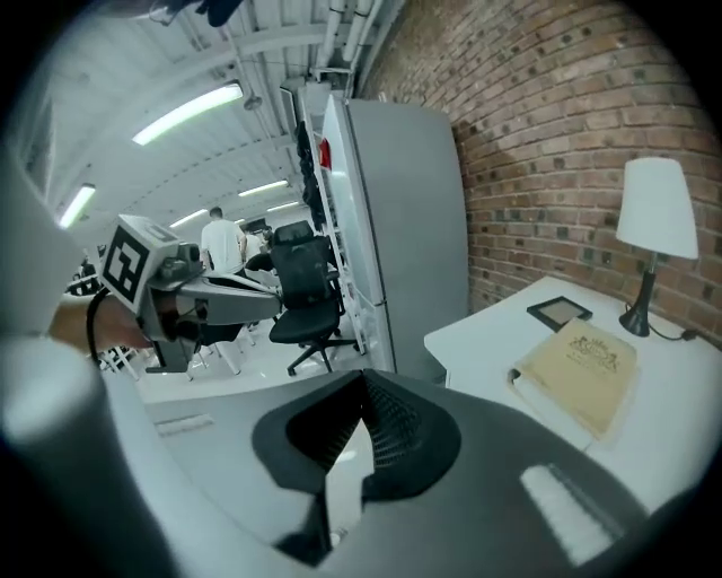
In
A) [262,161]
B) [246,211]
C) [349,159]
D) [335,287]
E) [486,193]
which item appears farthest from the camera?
[246,211]

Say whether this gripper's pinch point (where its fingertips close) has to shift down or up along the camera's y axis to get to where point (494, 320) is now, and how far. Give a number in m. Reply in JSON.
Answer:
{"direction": "down", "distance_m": 0.030}

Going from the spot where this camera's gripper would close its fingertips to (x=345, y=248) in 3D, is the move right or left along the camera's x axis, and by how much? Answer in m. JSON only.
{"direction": "left", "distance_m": 0.090}

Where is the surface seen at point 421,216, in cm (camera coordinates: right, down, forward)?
(24.1, -28.5, 64.7)

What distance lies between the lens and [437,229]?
683 mm

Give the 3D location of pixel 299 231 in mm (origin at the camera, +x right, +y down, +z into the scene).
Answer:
(-530, -455, 1354)

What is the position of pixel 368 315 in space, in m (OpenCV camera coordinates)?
(0.031, 0.151, 0.858)

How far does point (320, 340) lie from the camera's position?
1.355 meters

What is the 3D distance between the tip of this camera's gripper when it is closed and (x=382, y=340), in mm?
694

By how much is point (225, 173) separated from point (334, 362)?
4.018 m

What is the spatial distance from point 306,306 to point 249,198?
370.2cm

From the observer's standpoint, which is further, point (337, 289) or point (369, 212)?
point (337, 289)

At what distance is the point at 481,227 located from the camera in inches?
27.90

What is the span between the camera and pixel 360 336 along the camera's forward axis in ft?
4.426

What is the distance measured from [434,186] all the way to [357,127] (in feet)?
1.272

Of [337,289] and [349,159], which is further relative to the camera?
[337,289]

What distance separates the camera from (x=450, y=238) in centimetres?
71.4

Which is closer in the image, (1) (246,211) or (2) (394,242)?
(2) (394,242)

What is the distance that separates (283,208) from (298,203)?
0.377 m

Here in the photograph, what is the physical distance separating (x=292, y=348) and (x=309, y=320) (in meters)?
0.698

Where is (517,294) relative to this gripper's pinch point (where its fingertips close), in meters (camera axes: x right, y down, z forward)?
(0.483, -0.028, 0.310)

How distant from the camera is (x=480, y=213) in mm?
689

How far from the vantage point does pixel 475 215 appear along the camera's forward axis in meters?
0.715

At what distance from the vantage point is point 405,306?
2.438ft

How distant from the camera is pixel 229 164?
212.7 centimetres

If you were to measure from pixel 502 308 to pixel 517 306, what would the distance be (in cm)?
4.6

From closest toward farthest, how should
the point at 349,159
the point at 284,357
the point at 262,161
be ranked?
the point at 349,159, the point at 284,357, the point at 262,161
